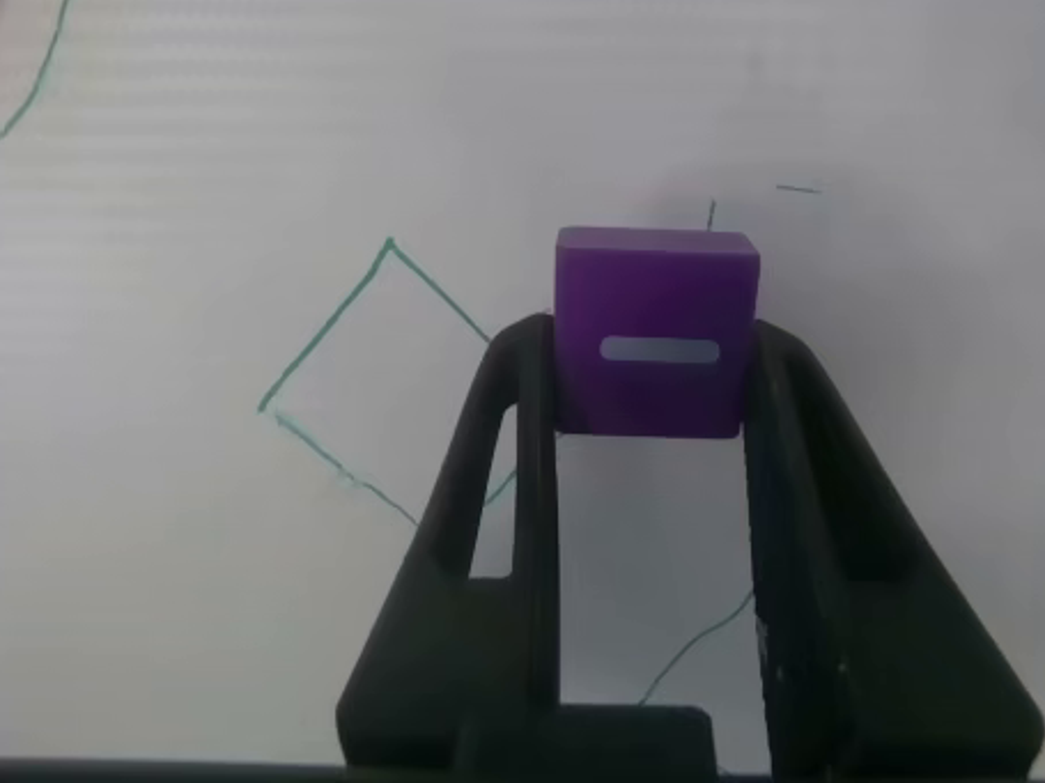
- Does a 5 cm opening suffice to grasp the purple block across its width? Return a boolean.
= true
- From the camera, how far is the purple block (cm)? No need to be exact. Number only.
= 11
